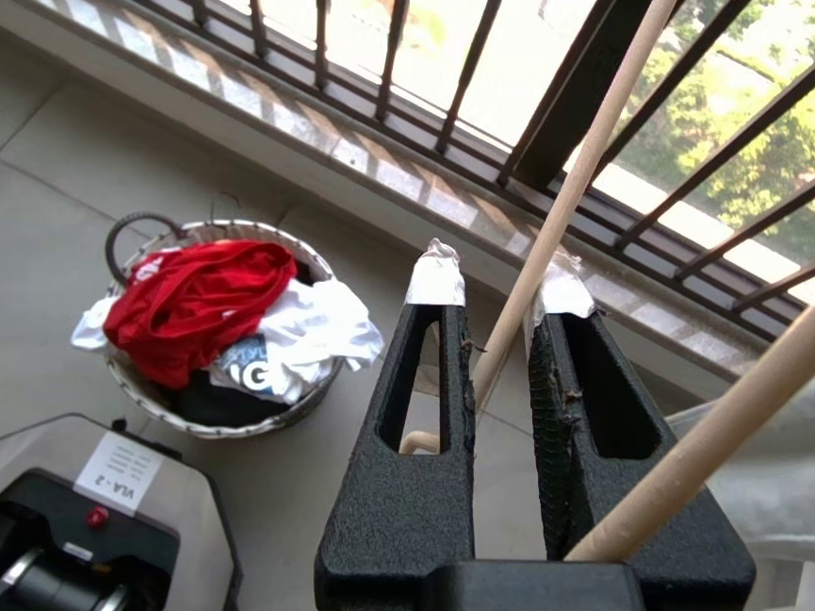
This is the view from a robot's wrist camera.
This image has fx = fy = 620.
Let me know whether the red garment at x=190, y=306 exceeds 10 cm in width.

Yes.

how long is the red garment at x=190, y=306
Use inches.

Around 9.9 in long.

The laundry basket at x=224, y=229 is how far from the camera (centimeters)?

Close to 104.0 cm.

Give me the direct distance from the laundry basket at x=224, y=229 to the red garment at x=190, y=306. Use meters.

0.188 m or so.

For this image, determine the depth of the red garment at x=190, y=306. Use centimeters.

I'd say 90.1 cm.

